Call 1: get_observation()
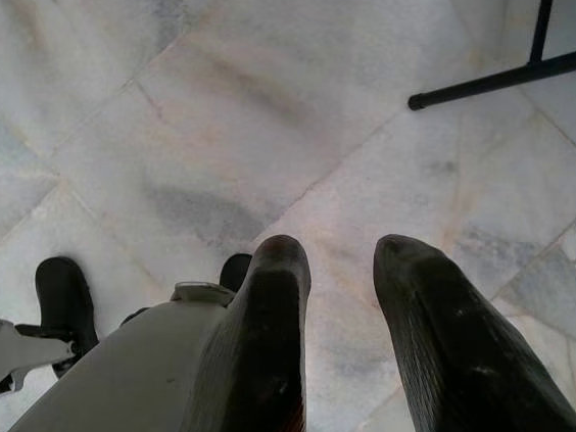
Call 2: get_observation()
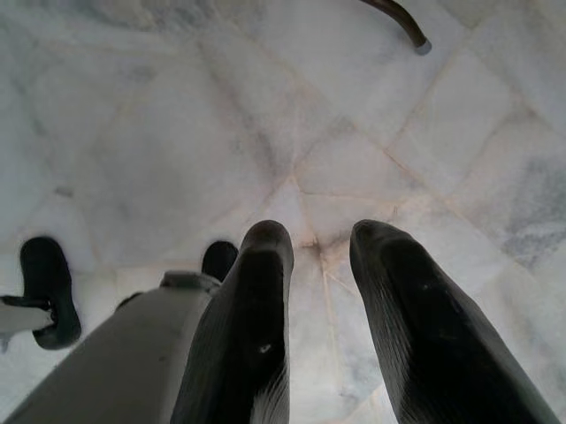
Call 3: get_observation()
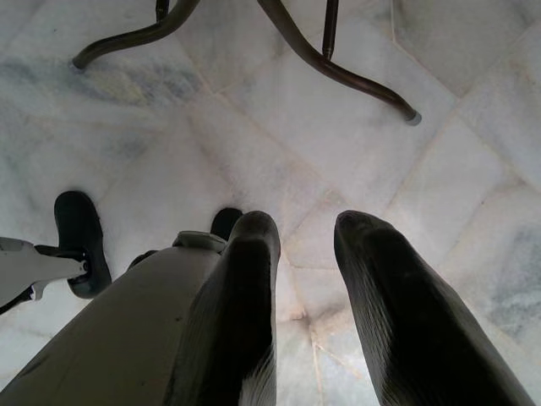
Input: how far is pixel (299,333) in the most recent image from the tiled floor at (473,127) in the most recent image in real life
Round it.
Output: 53 cm
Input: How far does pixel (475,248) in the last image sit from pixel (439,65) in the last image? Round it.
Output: 37 cm
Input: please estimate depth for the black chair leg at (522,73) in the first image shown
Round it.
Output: 51 cm
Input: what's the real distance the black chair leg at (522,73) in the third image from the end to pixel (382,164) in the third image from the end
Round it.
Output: 23 cm
